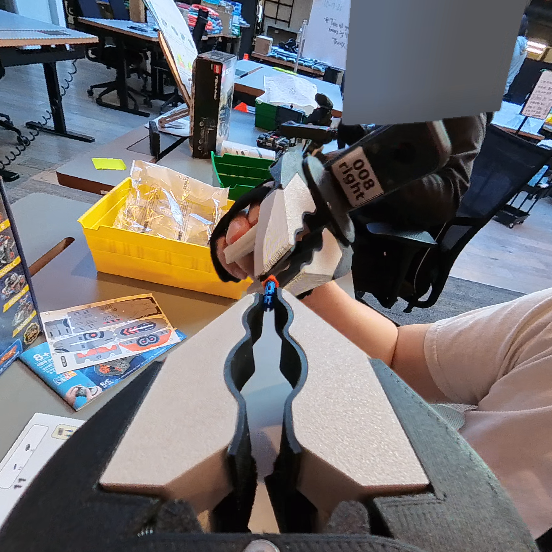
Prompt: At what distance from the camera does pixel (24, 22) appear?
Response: about 2633 mm

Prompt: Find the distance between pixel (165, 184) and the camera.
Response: about 685 mm

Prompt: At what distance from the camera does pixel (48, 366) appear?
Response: about 426 mm

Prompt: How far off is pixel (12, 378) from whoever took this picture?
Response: about 409 mm

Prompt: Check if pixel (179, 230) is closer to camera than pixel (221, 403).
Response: no

